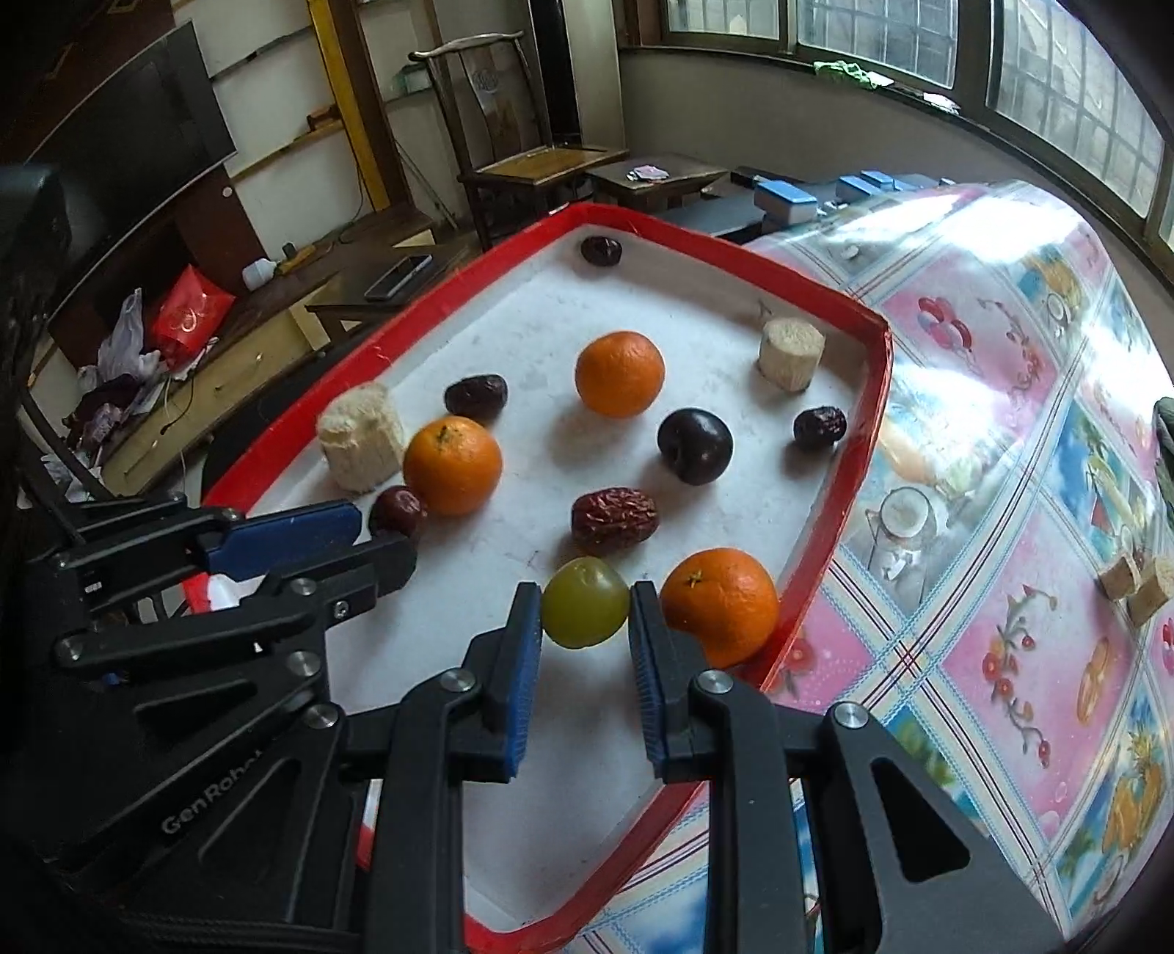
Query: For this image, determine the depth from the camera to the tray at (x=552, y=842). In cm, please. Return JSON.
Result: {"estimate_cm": 10.4}
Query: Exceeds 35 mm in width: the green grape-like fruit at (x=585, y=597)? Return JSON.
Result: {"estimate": false}
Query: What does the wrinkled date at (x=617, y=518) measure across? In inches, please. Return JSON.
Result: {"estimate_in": 0.8}
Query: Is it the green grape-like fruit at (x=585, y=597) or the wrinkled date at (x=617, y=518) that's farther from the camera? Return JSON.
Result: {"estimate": "wrinkled date"}
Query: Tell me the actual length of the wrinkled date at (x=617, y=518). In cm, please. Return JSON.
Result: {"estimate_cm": 2.8}
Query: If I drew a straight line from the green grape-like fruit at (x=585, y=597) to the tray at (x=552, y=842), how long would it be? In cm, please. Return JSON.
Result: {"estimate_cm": 8.0}
